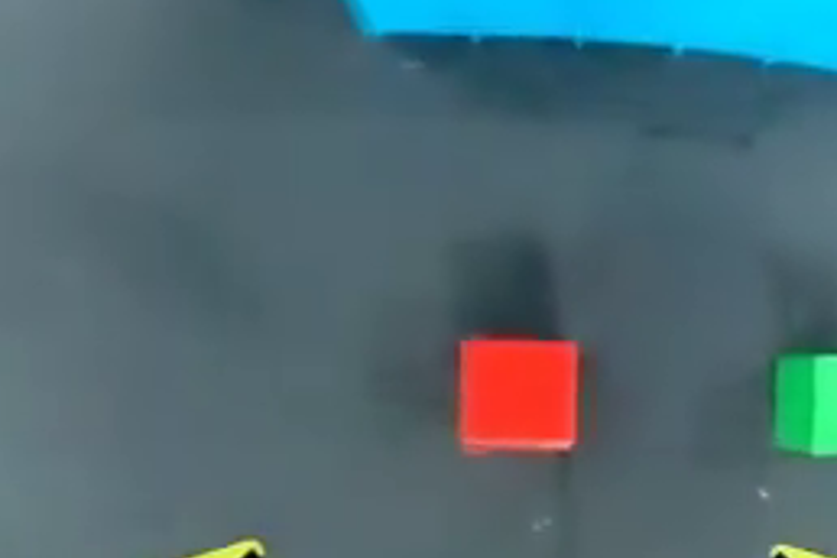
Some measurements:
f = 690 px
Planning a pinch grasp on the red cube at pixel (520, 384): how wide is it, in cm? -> about 3.1 cm
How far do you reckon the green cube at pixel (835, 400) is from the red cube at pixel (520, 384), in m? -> about 0.095 m
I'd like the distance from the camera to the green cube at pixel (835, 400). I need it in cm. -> about 18.9 cm
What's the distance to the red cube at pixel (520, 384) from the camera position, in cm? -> about 18.6 cm
